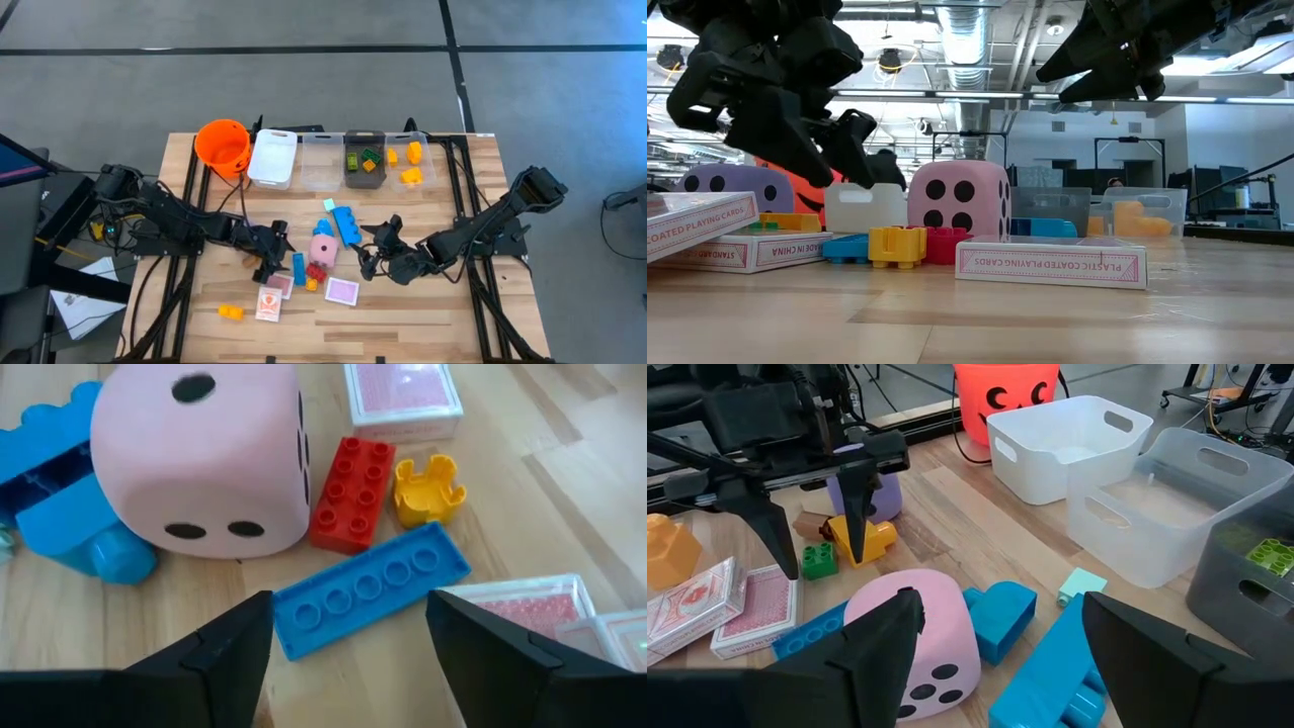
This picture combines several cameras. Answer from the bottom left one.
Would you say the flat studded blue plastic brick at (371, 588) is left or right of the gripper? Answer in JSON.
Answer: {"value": "right"}
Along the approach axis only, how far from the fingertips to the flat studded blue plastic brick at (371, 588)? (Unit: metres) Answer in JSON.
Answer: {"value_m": 0.045}
